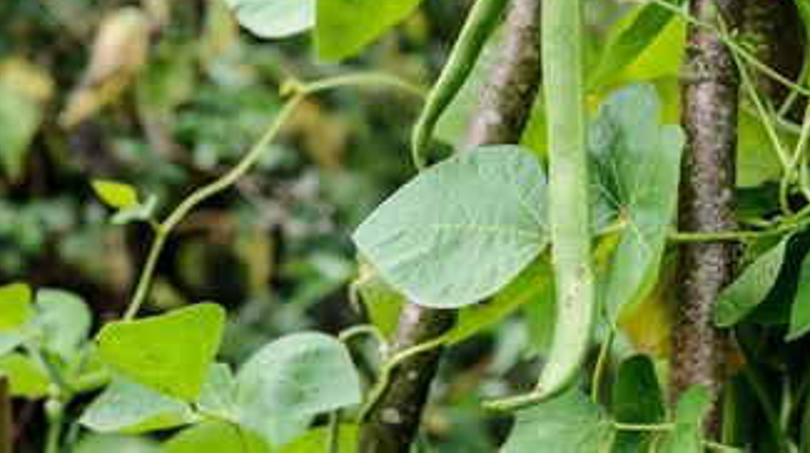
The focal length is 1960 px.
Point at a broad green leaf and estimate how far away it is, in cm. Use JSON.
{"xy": [636, 187], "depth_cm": 83.4}
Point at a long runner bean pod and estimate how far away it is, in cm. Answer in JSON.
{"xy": [562, 123], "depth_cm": 78.5}
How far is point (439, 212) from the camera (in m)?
0.826
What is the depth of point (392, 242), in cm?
81.4
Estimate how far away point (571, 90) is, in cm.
78.9
